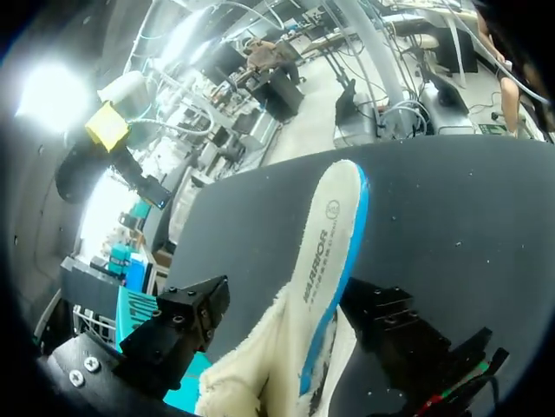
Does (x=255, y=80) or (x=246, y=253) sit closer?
(x=246, y=253)

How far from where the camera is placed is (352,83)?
759 millimetres

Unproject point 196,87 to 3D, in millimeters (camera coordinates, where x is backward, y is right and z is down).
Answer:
(-1419, -910, -1331)

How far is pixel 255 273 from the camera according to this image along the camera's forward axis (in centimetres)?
24.9

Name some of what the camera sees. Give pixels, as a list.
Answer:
- blue-edged insole (325,234)

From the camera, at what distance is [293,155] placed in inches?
62.79

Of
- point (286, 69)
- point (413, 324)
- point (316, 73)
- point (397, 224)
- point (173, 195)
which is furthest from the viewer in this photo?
point (316, 73)

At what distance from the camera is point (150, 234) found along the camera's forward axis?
3.481ft

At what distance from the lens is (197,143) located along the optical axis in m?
3.262

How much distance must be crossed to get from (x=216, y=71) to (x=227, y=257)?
216.6 centimetres

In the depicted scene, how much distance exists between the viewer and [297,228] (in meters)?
0.236

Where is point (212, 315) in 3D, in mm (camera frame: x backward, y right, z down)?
(-77, -35, 50)

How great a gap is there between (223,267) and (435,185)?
33.5 centimetres

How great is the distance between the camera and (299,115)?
1.857 m

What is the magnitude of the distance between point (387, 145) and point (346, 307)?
205 mm

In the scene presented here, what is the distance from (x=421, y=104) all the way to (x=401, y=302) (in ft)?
3.247

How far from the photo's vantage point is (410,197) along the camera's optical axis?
15.4 centimetres

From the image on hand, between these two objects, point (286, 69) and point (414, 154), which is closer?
point (414, 154)
